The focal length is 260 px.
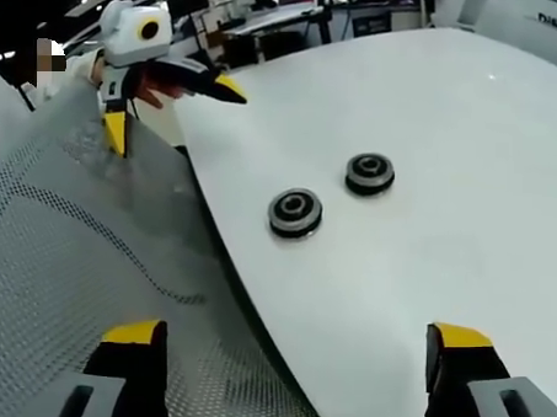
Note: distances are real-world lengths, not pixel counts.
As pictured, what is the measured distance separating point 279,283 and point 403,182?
141 mm

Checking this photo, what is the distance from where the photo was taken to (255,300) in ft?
0.59

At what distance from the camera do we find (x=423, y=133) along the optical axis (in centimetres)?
25.8

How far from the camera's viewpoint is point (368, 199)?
0.22 metres

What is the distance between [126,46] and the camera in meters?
0.21

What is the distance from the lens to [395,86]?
35.3 cm

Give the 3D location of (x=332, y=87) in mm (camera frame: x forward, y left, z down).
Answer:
(386, -86, -196)

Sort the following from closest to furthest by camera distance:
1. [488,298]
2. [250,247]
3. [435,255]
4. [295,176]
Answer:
[488,298] → [435,255] → [250,247] → [295,176]

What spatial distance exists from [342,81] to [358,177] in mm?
271

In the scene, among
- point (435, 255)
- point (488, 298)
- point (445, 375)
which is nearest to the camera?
point (445, 375)

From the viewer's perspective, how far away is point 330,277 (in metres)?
0.18

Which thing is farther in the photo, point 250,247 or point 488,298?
point 250,247

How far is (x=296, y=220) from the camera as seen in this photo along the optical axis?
0.20m

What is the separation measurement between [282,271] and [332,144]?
0.520 feet

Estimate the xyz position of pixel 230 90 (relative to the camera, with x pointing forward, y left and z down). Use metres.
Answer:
(0.281, 0.058, -0.138)

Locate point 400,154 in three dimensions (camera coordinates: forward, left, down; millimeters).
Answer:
(244, -125, -55)

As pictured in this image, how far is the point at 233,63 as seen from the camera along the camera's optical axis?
260.9 centimetres

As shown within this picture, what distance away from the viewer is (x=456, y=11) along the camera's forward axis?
124.0 cm

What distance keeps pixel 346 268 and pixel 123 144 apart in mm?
218

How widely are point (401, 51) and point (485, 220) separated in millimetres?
517

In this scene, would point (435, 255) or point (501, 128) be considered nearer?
point (435, 255)

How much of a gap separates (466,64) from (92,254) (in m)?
0.67

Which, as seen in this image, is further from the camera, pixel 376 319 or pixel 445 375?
pixel 376 319
